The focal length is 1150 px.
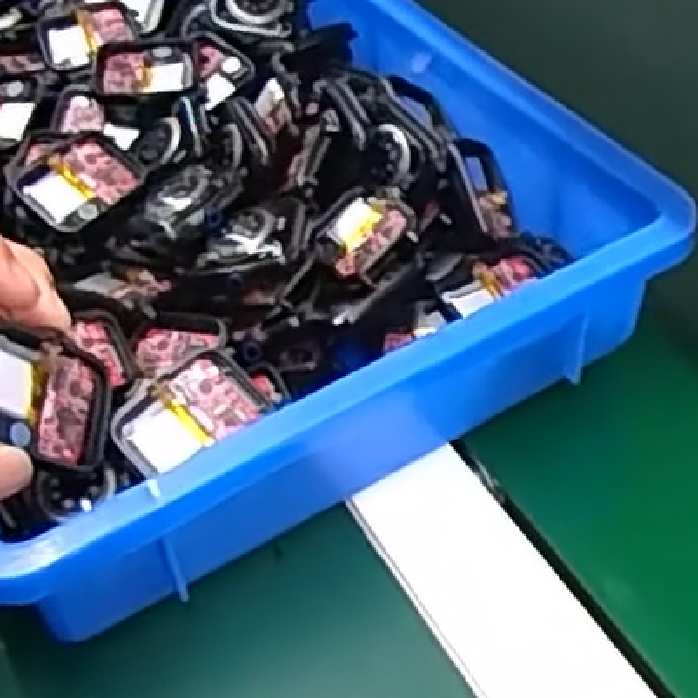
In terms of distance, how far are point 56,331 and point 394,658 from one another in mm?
137

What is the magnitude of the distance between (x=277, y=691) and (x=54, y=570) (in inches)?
3.07

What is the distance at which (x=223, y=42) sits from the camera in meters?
0.487

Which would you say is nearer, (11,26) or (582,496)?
(582,496)

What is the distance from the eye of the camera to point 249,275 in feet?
1.312

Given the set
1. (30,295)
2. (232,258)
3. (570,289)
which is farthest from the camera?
(232,258)

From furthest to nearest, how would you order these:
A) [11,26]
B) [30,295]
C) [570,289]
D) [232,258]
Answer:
[11,26] → [232,258] → [570,289] → [30,295]

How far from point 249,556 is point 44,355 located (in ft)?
0.298

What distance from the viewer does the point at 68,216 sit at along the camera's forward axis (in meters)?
0.423

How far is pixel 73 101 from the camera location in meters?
0.477

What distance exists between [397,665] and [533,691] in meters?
0.118

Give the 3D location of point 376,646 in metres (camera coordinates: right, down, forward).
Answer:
(0.008, 0.087, 0.339)

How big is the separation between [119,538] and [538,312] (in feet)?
0.461

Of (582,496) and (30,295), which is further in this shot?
(582,496)

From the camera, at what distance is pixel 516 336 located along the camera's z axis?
1.152ft

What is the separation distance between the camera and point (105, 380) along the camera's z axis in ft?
1.128

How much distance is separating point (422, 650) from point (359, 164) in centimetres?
18.3

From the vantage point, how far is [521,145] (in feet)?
1.412

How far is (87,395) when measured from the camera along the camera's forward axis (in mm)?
339

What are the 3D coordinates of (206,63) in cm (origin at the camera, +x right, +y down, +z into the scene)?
(-6.1, -12.1, 48.4)

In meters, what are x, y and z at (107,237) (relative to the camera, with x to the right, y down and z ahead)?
(-0.089, -0.041, 0.420)

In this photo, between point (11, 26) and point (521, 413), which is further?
point (11, 26)

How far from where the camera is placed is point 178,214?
41.1cm
